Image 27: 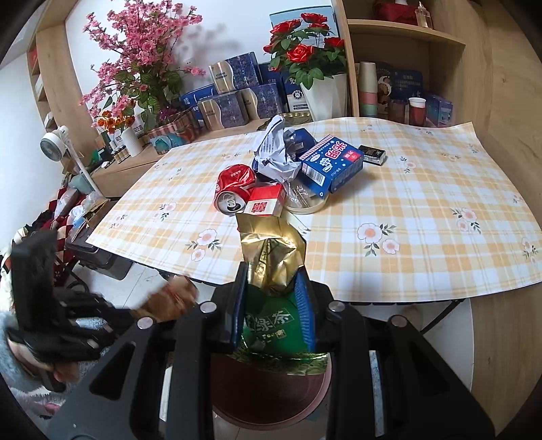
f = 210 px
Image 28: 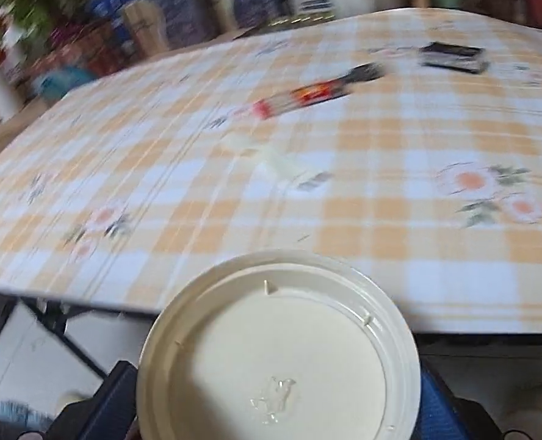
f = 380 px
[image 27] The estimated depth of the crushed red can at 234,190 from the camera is 34.7 centimeters.
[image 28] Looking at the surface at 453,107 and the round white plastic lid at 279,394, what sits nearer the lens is the round white plastic lid at 279,394.
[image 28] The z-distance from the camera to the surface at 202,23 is 81.2 centimeters.
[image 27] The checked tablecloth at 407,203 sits 30.7 centimeters from the camera.
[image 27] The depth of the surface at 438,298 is 18.2 centimeters.
